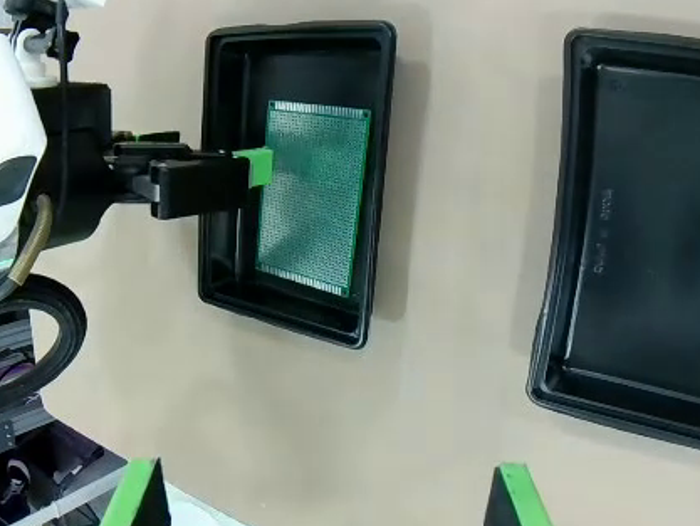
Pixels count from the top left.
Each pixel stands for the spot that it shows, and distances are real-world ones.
The spot at pixel (650,89) lies at a distance from the spot at pixel (324,481) of about three hundred forty-two millimetres.
The spot at pixel (242,409) lies at a distance from the spot at pixel (675,420) of about three hundred twenty-one millimetres.
The spot at pixel (9,511) lies at a distance from the spot at pixel (84,446) of about four hundred eighteen millimetres.
Measured from the camera, the spot at pixel (650,89) is two hundred seventy millimetres away.
Between the spot at pixel (9,511) and the spot at pixel (242,409), the nearer to the camera turns out to be the spot at pixel (242,409).
The spot at pixel (412,244) and the spot at pixel (324,481) differ in depth, and the closer of them is the spot at pixel (412,244).
The spot at pixel (84,446) is at a depth of two thousand one hundred sixty-seven millimetres.
The spot at pixel (675,420) lies at roughly two hundred sixty-three millimetres from the camera.
